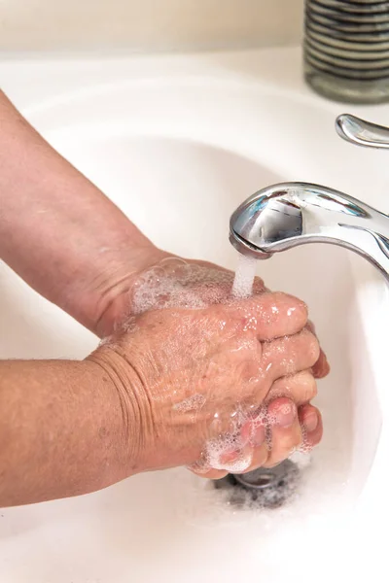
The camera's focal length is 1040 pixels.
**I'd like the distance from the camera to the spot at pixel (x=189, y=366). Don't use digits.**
Twenty-four inches.

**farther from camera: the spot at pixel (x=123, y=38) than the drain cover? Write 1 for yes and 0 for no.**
1

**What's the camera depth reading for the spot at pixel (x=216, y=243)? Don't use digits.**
Thirty-three inches.

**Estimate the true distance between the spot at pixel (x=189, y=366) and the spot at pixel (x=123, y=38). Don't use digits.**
Fifteen inches.

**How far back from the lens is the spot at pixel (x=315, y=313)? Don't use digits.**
Twenty-nine inches.

